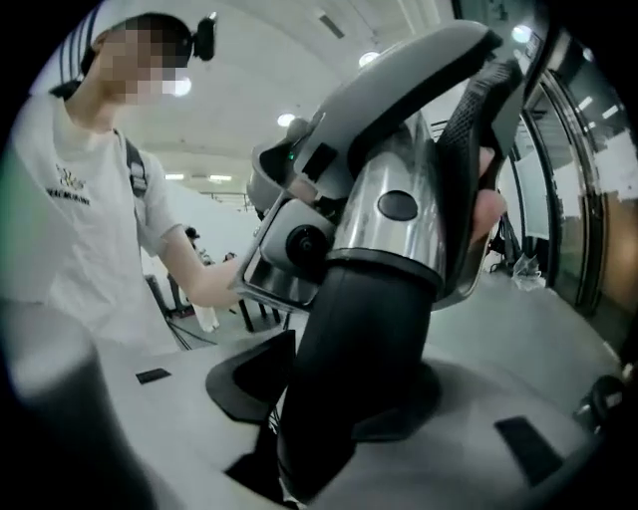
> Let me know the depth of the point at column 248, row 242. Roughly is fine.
Roughly 4.6 m from the viewpoint.
